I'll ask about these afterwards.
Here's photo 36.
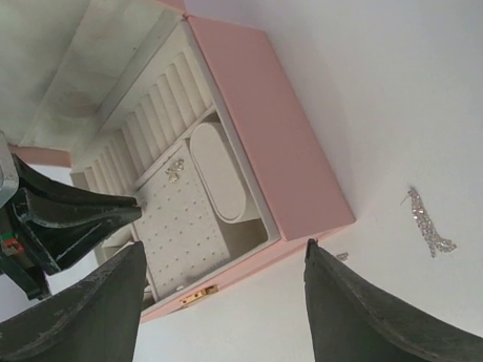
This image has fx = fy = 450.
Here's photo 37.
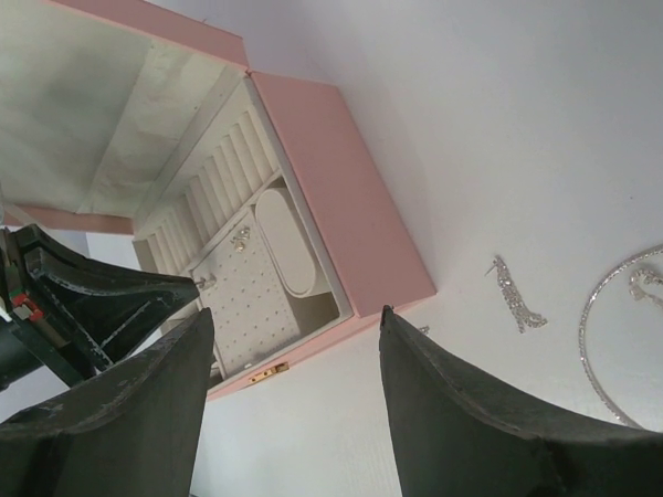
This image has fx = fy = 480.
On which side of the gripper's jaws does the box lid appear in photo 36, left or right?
left
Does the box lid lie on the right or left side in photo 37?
left
